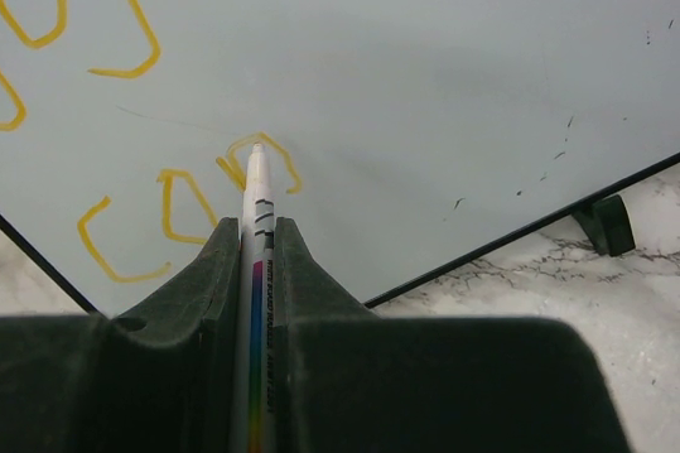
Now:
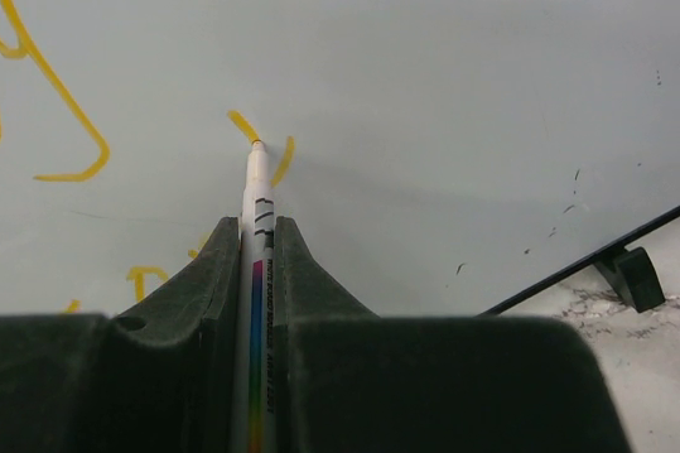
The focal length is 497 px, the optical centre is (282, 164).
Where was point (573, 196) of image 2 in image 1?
[563, 142]
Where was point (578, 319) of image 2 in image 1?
[555, 265]
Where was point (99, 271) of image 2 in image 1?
[133, 170]
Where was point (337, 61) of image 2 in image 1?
out of view
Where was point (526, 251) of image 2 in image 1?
[519, 193]
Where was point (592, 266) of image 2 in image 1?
[570, 217]
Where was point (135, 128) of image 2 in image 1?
[187, 31]
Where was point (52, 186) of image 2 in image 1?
[104, 80]
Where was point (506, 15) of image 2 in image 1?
out of view
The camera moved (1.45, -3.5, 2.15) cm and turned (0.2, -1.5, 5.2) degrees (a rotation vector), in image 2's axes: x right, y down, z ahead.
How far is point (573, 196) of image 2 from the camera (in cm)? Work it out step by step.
Same point in image 1: (563, 142)
Lens distortion: small
Corrected for the turn = (563, 142) rotated by (-0.2, 1.5, -5.2) degrees = (577, 117)
Disparity in y = 117 - 196 = -79 px
Pixels from centre = 117 - 164 = -47 px
Depth = (focal length * move down - pixels from centre * move ahead) / disparity = (497 * (-3.5) - (-47) * 2.15) / (-79) = (-1739.5 - (-101.05)) / (-79) = -1638.45 / (-79) = 20.7 cm
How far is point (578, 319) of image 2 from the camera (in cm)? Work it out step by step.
Same point in image 1: (555, 265)
Lens distortion: small
Corrected for the turn = (555, 265) rotated by (-0.2, 1.5, -5.2) degrees = (581, 242)
Disparity in y = 242 - 319 = -77 px
Pixels from centre = 242 - 164 = 78 px
Depth = (focal length * move down - pixels from centre * move ahead) / disparity = (497 * (-3.5) - 78 * 2.15) / (-77) = (-1739.5 - 167.7) / (-77) = -1907.2 / (-77) = 24.8 cm
